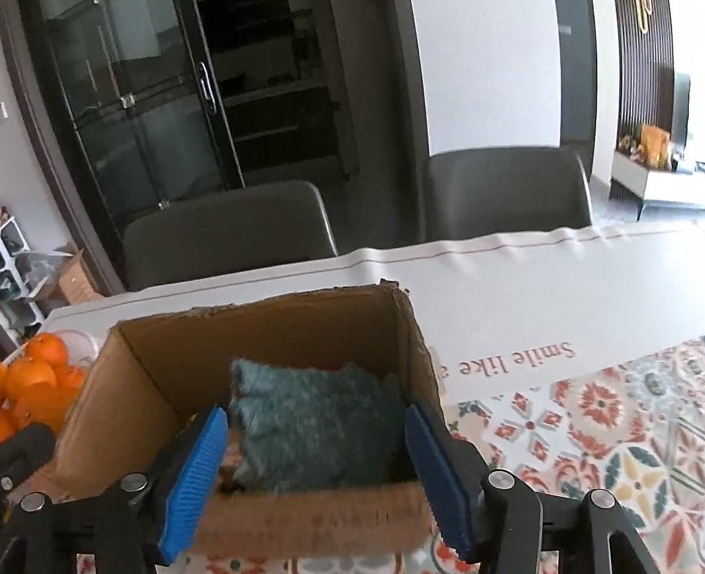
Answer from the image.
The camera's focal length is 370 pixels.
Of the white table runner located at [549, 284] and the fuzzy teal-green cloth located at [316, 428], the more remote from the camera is the white table runner.
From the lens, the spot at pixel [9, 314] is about 49.4 inches away.
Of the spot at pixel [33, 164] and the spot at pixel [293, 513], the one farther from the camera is the spot at pixel [33, 164].
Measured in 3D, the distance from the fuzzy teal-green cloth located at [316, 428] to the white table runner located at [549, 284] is 16.1 inches.
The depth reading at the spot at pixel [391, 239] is 69.2 inches.
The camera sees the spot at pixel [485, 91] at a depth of 45.5 inches.
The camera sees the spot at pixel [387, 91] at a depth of 52.9 inches.
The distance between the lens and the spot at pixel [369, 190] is 63.4 inches.
